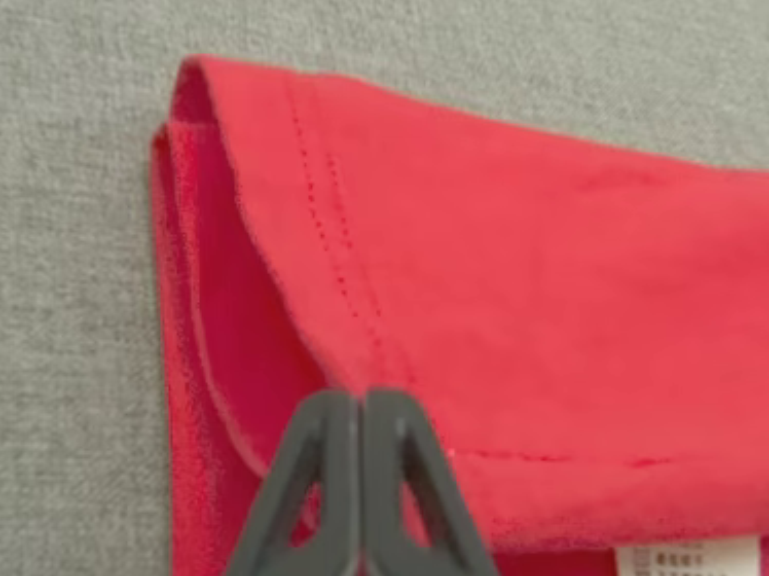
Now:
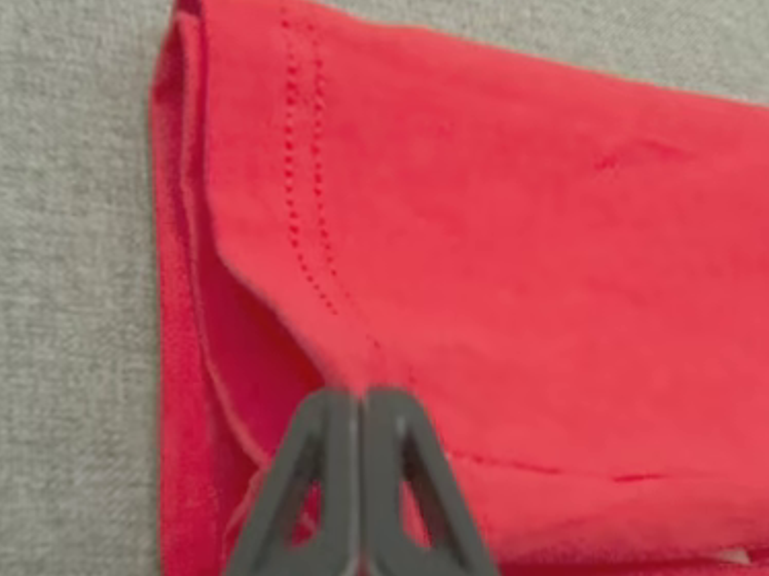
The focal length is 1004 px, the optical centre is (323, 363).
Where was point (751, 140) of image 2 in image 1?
[756, 239]
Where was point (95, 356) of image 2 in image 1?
[106, 502]
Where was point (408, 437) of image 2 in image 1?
on the gripper
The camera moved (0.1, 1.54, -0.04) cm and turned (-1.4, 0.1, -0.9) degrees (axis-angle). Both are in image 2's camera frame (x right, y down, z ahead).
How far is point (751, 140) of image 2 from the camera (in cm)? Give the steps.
In image 1: (756, 239)
Lens distortion: small
Corrected for the turn = (756, 239) rotated by (1.4, -0.1, 0.9) degrees = (757, 221)
Parallax in y = 221 - 140 = 81 px
Pixels from centre = 221 - 363 = -142 px
Depth = (focal length * move down - pixels from centre * move ahead) / parallax = (1004 * 1.54 - (-142) * (-0.04)) / 81 = (1546.16 - 5.68) / 81 = 1540.48 / 81 = 19.0 cm
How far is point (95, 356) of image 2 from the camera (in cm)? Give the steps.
In image 1: (106, 502)
Lens distortion: small
Corrected for the turn = (106, 502) rotated by (1.4, -0.1, 0.9) degrees = (103, 474)
Parallax in y = 474 - 356 = 118 px
Pixels from centre = 474 - 363 = 111 px
Depth = (focal length * move down - pixels from centre * move ahead) / parallax = (1004 * 1.54 - 111 * (-0.04)) / 118 = (1546.16 - (-4.44)) / 118 = 1550.6 / 118 = 13.1 cm
